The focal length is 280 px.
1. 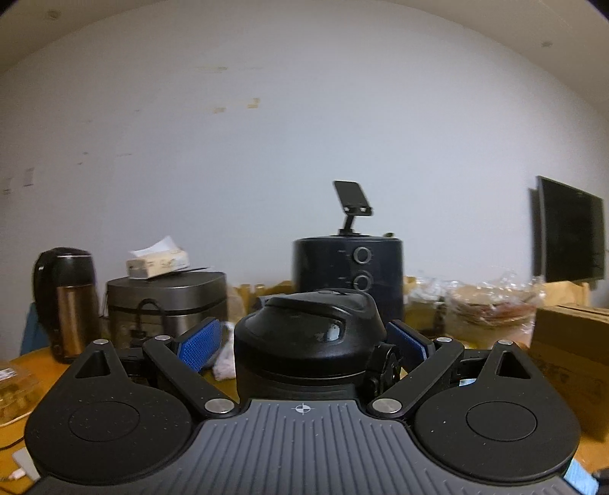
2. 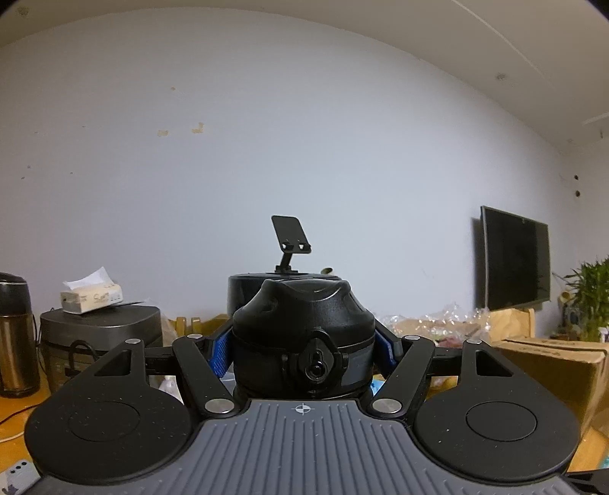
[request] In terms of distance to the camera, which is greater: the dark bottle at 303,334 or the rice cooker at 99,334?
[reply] The rice cooker.
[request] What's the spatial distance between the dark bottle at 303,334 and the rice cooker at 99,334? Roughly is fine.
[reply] ~450mm.
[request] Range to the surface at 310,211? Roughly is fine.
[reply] ~1063mm.
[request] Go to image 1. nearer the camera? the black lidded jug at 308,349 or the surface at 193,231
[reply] The black lidded jug at 308,349.
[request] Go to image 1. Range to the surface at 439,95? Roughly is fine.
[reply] ~1052mm.
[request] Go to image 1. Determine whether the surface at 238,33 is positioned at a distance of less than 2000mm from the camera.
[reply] Yes.
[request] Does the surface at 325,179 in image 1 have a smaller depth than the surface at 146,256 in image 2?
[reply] No.
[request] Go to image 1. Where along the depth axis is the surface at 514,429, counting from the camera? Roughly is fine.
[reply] ~43mm.
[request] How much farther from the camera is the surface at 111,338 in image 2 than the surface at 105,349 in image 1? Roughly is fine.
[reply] 308mm.
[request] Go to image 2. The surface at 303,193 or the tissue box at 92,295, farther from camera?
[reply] The surface at 303,193.
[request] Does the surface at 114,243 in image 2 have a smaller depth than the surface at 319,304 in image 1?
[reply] No.
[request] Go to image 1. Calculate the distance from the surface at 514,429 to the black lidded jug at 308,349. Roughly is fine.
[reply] ~71mm.
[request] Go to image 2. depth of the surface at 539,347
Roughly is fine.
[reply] ~329mm.
